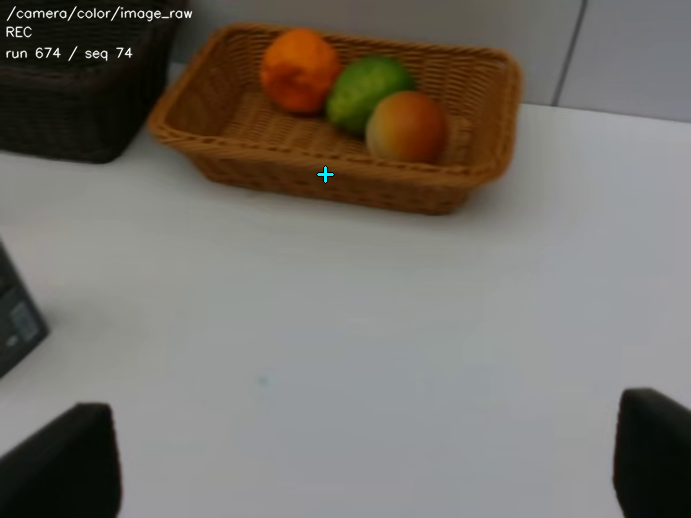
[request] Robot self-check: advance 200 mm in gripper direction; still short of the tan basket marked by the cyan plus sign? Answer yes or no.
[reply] yes
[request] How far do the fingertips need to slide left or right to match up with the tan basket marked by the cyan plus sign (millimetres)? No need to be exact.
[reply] left by 18
